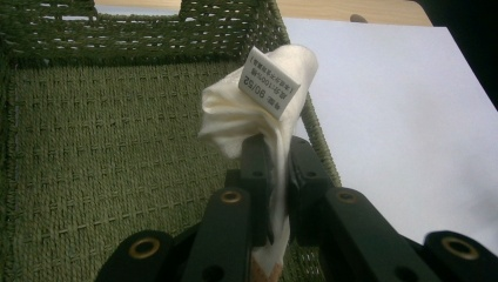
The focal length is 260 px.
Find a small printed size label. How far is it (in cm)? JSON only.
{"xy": [264, 82], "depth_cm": 9.2}
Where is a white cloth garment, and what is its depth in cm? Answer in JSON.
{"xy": [237, 119], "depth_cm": 10.5}
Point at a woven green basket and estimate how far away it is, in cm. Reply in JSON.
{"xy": [113, 173], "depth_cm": 25.4}
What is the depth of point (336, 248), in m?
0.065
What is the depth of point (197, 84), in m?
0.320
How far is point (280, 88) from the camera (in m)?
0.090
